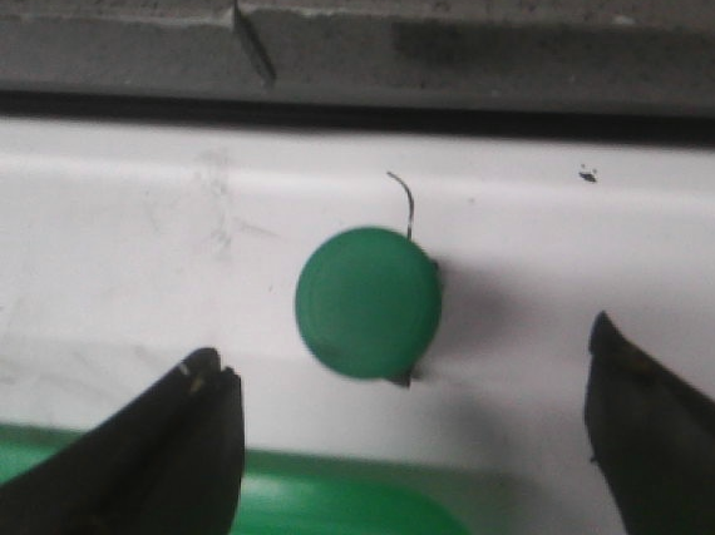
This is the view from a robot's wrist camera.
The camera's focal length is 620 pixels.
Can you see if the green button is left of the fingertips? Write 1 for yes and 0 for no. 1
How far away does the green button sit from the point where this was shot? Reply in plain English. Maybe 15.7 centimetres.
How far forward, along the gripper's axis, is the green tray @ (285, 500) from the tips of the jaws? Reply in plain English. Approximately 4.4 centimetres.
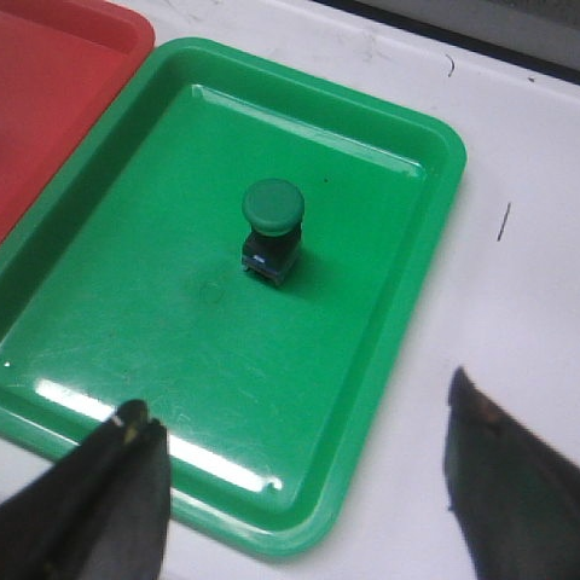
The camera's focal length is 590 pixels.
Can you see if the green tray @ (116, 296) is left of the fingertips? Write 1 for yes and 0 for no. 1
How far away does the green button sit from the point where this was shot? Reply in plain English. Maybe 35.1 centimetres.
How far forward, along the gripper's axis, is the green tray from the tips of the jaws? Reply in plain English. Approximately 27.0 centimetres.
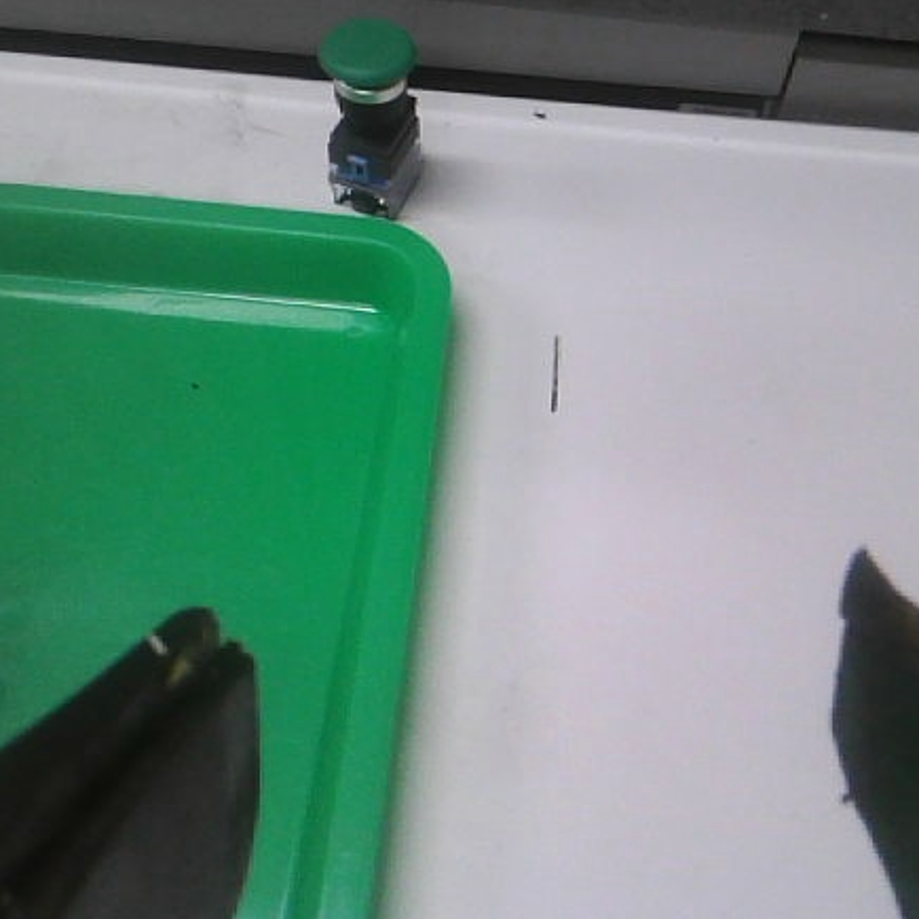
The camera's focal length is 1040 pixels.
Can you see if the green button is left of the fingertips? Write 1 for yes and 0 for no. 1
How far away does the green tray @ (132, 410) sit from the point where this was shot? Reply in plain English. Maybe 38.6 centimetres.
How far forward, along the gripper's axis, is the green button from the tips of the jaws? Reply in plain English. Approximately 32.6 centimetres.
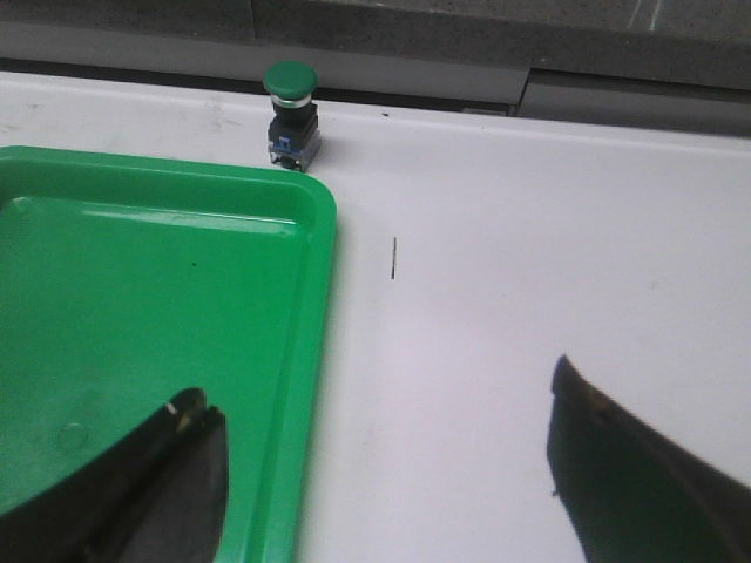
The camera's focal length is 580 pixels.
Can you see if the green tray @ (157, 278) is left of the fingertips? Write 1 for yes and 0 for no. 1
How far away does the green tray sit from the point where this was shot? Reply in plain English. Maybe 38.6 centimetres.
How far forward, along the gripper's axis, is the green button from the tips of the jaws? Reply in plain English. Approximately 32.6 centimetres.
